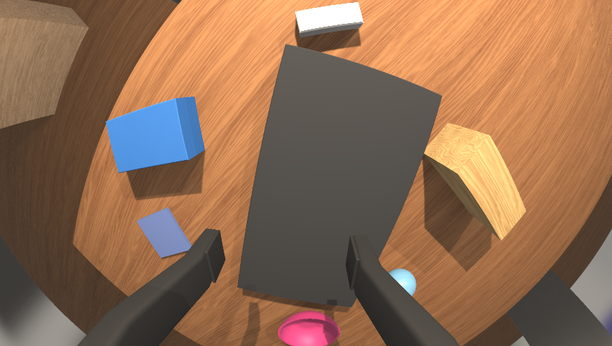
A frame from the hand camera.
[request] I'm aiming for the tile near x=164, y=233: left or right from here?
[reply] That's left.
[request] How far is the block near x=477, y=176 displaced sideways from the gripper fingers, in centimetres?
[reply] 14.8 cm right, approximately.
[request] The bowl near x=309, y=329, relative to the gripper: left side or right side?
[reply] For the bowl near x=309, y=329, it's right.
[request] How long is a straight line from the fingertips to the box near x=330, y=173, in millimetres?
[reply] Distance is 97 mm.
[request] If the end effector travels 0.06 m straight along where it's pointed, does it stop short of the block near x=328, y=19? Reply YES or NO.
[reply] YES
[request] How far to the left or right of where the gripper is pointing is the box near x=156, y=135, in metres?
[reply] It comes to 0.117 m left.
